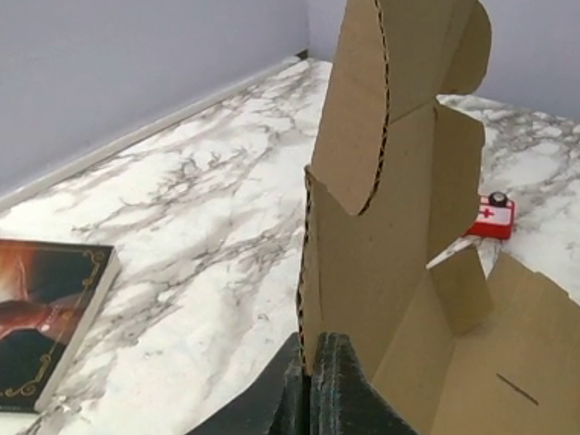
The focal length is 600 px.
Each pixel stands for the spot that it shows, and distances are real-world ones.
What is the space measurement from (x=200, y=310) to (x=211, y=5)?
0.449 m

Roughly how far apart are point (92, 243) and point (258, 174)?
17.1 centimetres

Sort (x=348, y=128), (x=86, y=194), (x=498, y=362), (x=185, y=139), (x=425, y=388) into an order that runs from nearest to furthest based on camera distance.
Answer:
1. (x=348, y=128)
2. (x=425, y=388)
3. (x=498, y=362)
4. (x=86, y=194)
5. (x=185, y=139)

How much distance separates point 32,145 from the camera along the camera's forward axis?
61.8cm

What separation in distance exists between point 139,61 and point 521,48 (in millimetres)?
444

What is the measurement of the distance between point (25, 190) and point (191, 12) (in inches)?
11.06

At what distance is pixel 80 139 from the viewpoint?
658mm

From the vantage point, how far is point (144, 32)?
0.686m

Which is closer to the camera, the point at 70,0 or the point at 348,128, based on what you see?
the point at 348,128

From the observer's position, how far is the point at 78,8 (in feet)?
2.020

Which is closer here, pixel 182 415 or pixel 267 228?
pixel 182 415

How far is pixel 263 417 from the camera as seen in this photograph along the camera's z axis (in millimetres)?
90

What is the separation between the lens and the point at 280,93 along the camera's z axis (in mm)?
766

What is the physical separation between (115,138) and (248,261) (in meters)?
0.284

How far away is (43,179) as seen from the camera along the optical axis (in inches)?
24.42

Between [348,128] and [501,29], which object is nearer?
[348,128]

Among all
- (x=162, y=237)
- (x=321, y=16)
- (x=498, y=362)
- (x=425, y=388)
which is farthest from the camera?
(x=321, y=16)

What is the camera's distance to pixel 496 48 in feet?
2.414

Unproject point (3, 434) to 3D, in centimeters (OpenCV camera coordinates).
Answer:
(-16.8, 12.8, 35.6)

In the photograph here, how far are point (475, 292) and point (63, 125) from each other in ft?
1.535

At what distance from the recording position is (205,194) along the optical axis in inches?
22.55

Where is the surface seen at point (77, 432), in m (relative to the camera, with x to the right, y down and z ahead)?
(-0.125, 0.127, 0.353)

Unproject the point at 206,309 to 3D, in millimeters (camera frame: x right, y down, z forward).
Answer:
(-60, 67, 438)
